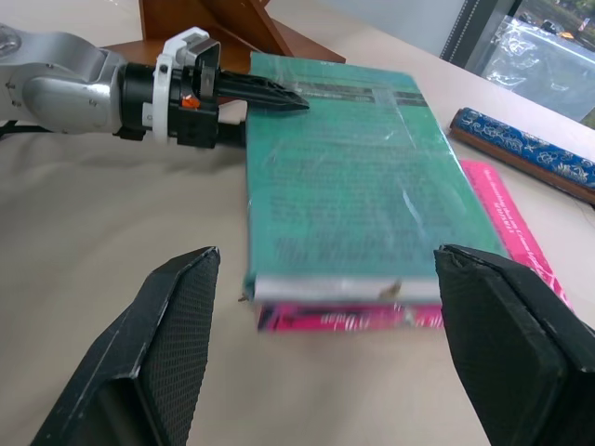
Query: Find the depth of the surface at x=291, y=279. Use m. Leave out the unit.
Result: 0.185
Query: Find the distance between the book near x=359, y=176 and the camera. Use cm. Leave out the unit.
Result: 23.7
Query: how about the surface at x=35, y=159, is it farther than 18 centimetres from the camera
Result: Yes.
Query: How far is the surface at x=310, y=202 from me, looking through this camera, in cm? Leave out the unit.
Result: 21.9
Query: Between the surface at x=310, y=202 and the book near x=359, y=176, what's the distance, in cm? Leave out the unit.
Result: 4.1
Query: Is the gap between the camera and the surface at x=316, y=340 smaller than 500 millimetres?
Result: Yes.
